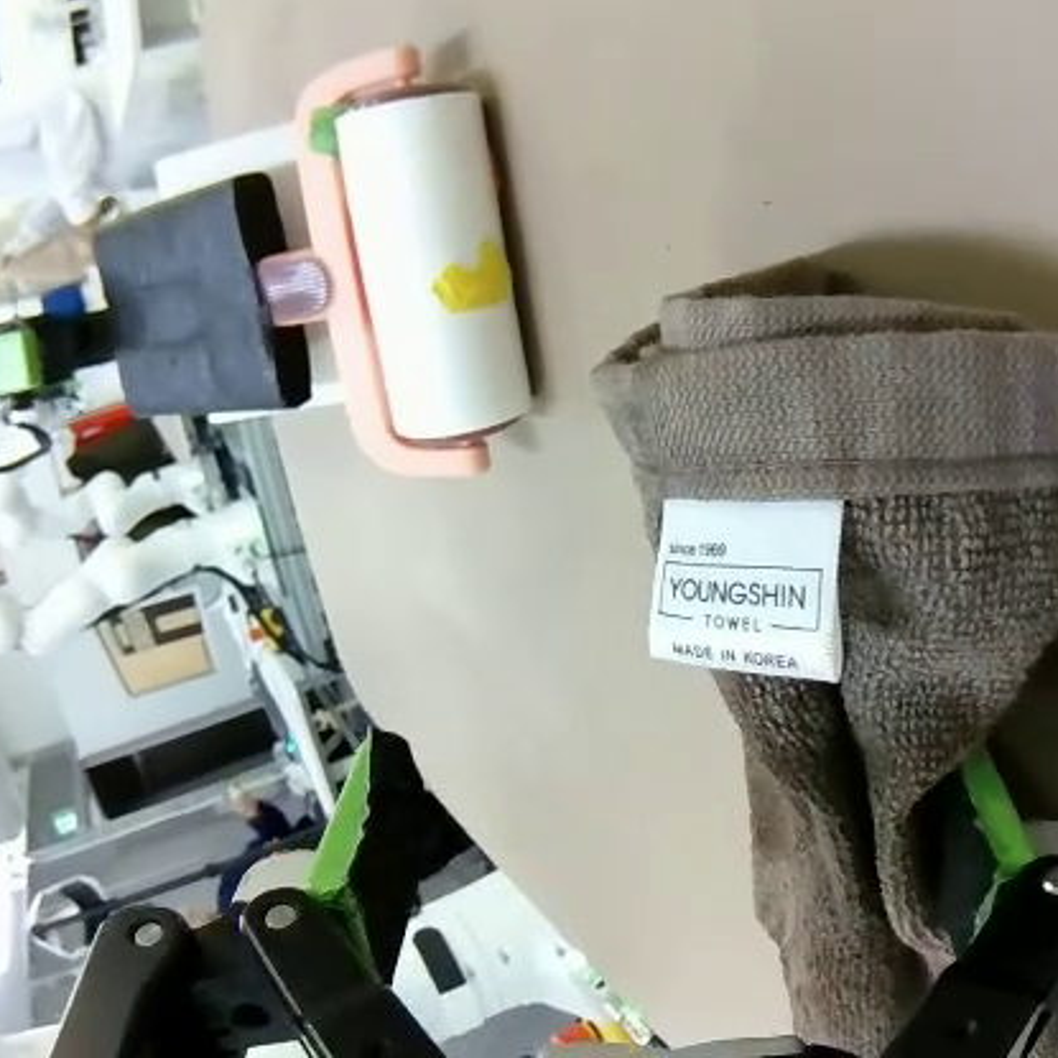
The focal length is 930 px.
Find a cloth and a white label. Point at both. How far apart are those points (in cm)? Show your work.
Cloth: pixel (982, 447), depth ≈ 10.6 cm
White label: pixel (745, 579), depth ≈ 11.9 cm
Difference in the image plane ≈ 3.2 cm
Depth difference = 11.9 - 10.6 = 1.3 cm
Straight-line distance = √(difference in the image plane² + depth difference²) = √(3.2² + 1.3²) = 3.5 cm
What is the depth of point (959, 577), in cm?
11.0
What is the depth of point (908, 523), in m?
0.11
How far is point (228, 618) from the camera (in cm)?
256.5
